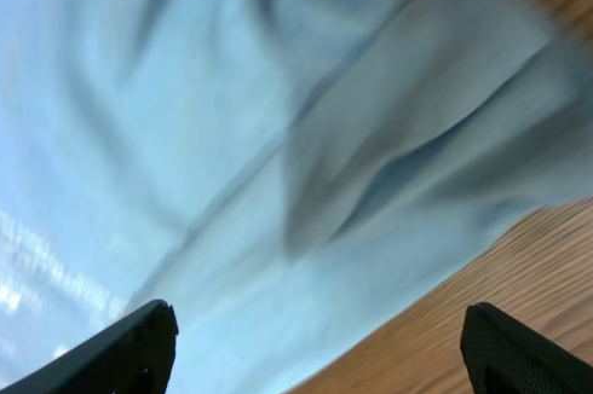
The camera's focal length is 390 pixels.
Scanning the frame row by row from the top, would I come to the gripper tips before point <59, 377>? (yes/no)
Yes.

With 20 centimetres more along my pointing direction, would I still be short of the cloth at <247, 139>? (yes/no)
no

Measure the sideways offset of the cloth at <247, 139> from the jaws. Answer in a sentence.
For the fingers to line up with the cloth at <247, 139>, the hand should shift 1.2 inches to the left.

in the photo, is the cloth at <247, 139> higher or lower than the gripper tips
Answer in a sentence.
In the photo, the cloth at <247, 139> appears higher than the gripper tips.

